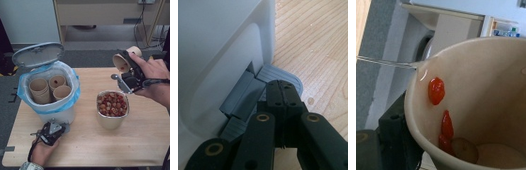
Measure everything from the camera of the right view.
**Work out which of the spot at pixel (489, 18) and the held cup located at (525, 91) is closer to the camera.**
The held cup located at (525, 91).

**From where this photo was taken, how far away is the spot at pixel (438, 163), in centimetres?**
6.2 centimetres.

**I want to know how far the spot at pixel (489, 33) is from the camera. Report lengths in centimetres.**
142.9 centimetres.

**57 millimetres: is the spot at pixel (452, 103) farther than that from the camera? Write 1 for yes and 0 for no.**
1

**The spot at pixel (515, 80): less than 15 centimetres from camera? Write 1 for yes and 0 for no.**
1

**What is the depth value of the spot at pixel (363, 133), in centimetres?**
7.4 centimetres.

